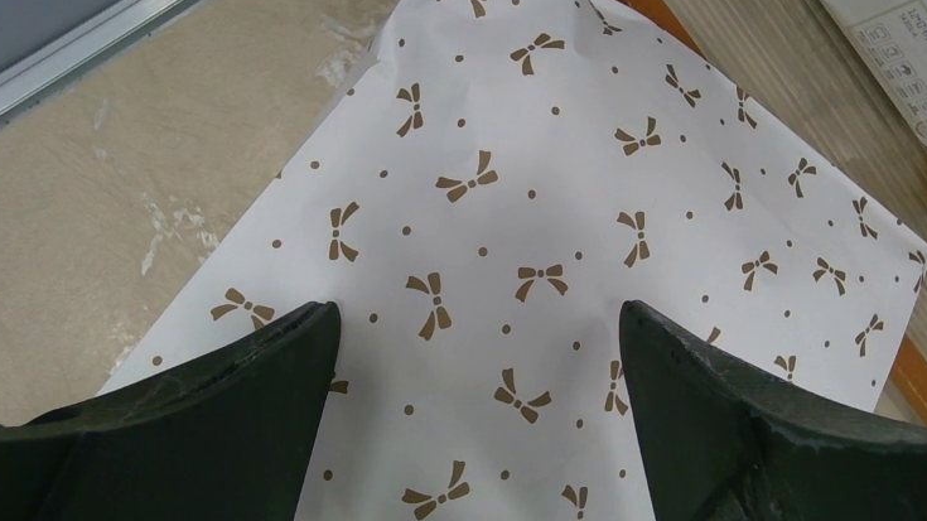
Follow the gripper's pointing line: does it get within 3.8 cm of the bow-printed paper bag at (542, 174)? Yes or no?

Yes.

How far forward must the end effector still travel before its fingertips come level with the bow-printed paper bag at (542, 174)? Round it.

4 cm.

